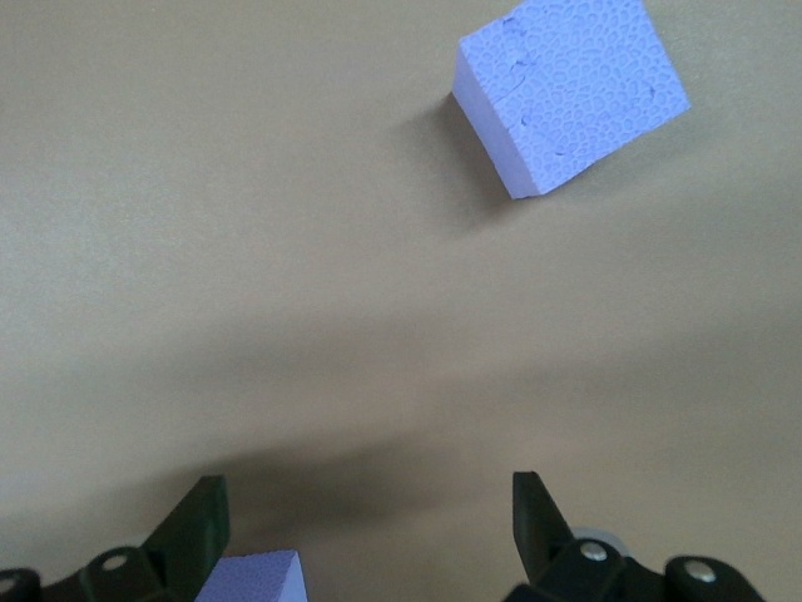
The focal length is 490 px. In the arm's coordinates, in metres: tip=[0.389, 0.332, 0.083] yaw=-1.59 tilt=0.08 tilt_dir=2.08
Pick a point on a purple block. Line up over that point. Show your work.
Purple block: at (260, 577)
Where the gripper would land: (393, 394)
Gap right in the picture ≈ -0.069 m
Gap up in the picture ≈ -0.094 m
Picture right, in the arm's axes = (cos(yaw), sin(yaw)) = (cos(-1.59), sin(-1.59)) = (-0.019, -1.000)
Picture up, in the arm's axes = (-sin(yaw), cos(yaw)) = (1.000, -0.019)
Move = gap right × picture right + gap up × picture up = -0.069 × (-0.019, -1.000) + (-0.094) × (1.000, -0.019) = (-0.093, 0.071) m
New position = tip + move = (0.389, 0.332) + (-0.093, 0.071) = (0.296, 0.403) m
Length of the move = √((-0.093)² + 0.071²) = 0.117 m
Lined up already (within 0.02 m)? 0.117 ≥ 0.02, so no
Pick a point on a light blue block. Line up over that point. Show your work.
Light blue block: at (564, 80)
Where the gripper would land: (393, 394)
Gap right in the picture ≈ 0.063 m
Gap up in the picture ≈ 0.131 m
Picture right, in the arm's axes = (cos(yaw), sin(yaw)) = (cos(-1.59), sin(-1.59)) = (-0.019, -1.000)
Picture up, in the arm's axes = (-sin(yaw), cos(yaw)) = (1.000, -0.019)
Move = gap right × picture right + gap up × picture up = 0.063 × (-0.019, -1.000) + 0.131 × (1.000, -0.019) = (0.130, -0.065) m
New position = tip + move = (0.389, 0.332) + (0.130, -0.065) = (0.519, 0.267) m
Length of the move = √(0.130² + (-0.065)²) = 0.145 m
Lined up already (within 0.02 m)? 0.145 ≥ 0.02, so no
